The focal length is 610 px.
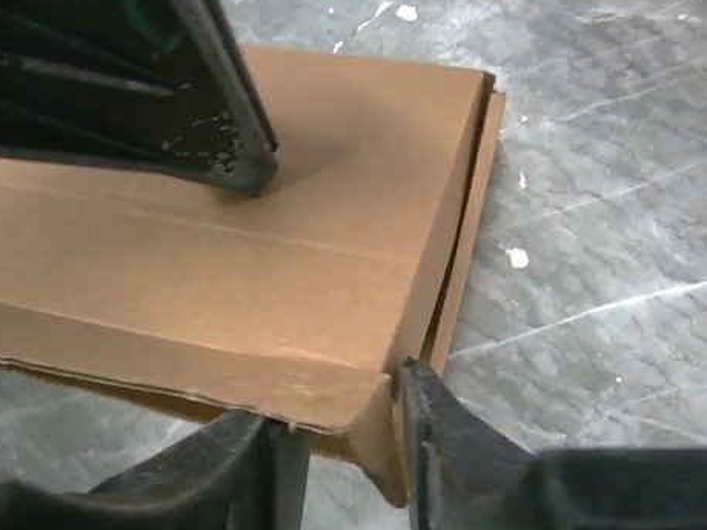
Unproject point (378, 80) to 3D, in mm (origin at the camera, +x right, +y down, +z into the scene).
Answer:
(9, -62, 206)

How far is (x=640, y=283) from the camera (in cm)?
21.0

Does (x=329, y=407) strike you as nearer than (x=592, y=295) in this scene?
Yes

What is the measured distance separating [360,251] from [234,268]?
0.106 ft

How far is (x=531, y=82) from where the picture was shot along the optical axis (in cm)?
23.4

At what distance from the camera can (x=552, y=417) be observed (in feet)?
0.685

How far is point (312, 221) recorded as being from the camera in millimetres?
166

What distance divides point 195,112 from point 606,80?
0.521 ft

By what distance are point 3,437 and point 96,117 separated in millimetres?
186

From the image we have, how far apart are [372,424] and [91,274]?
8.2cm

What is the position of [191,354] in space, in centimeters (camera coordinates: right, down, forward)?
(-3.7, 2.0, 13.8)

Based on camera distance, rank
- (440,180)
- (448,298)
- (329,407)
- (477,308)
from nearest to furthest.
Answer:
(329,407) → (440,180) → (448,298) → (477,308)

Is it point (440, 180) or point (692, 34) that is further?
point (692, 34)

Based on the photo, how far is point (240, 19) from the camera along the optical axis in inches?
10.65

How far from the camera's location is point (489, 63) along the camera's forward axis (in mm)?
239

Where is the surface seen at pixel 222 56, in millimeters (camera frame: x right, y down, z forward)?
(-29, -47, 139)

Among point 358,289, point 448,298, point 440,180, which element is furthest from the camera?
point 448,298

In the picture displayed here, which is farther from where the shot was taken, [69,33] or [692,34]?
[692,34]

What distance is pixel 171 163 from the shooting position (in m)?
0.156

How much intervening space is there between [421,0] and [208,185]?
0.458 ft

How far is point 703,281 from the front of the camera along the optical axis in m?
0.205

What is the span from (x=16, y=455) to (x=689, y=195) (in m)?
0.288

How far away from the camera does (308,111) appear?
197 millimetres
